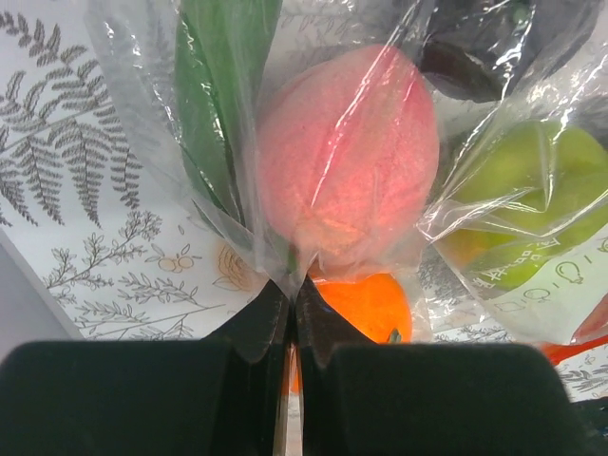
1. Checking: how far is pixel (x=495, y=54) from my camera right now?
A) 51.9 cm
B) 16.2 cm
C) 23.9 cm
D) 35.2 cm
B) 16.2 cm
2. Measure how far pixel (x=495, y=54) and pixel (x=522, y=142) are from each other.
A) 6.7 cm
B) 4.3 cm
B) 4.3 cm
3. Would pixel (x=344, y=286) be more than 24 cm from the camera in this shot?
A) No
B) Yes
A) No
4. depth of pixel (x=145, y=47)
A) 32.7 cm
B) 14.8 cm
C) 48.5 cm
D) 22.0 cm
B) 14.8 cm
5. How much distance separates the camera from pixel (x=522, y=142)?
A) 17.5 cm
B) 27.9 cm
A) 17.5 cm
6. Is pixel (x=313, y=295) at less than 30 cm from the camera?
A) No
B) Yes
B) Yes
